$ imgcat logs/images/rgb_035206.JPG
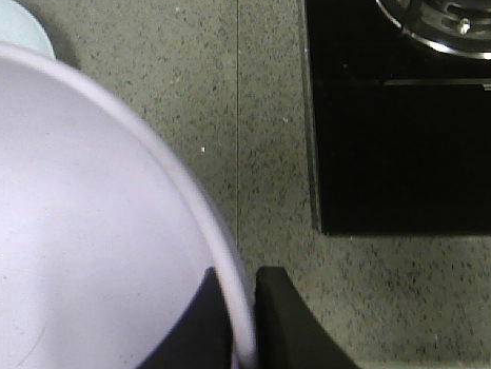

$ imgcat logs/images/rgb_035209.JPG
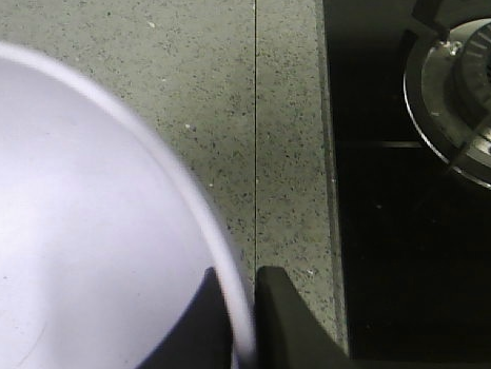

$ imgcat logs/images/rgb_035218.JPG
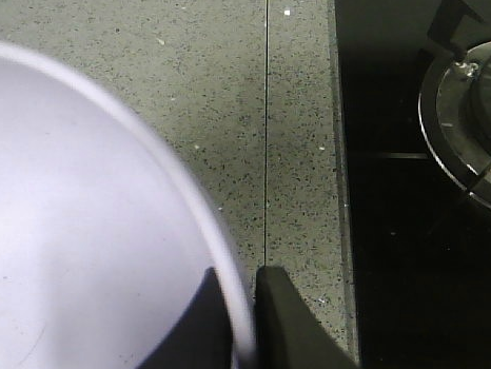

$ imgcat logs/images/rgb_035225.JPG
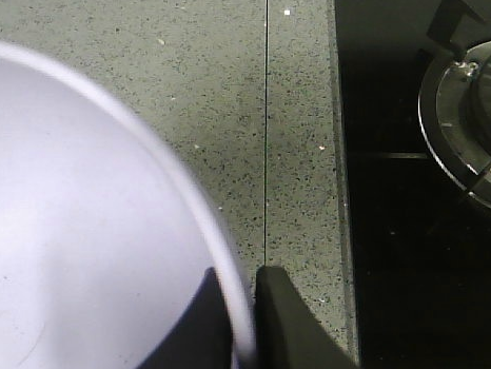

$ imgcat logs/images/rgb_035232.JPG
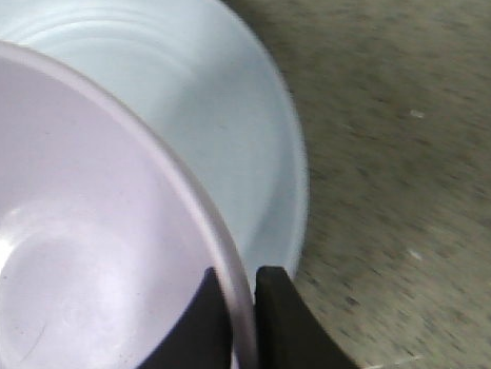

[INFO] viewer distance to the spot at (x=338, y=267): 24 cm
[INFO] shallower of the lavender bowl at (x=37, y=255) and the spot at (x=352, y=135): The lavender bowl at (x=37, y=255)
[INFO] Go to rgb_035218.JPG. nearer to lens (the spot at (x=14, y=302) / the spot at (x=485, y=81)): The spot at (x=14, y=302)
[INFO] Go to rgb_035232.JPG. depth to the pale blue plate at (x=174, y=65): 24 cm
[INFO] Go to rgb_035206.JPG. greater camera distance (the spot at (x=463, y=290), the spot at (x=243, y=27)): The spot at (x=243, y=27)
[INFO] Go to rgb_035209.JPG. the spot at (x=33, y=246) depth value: 15 cm
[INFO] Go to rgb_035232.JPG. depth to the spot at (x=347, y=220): 24 cm
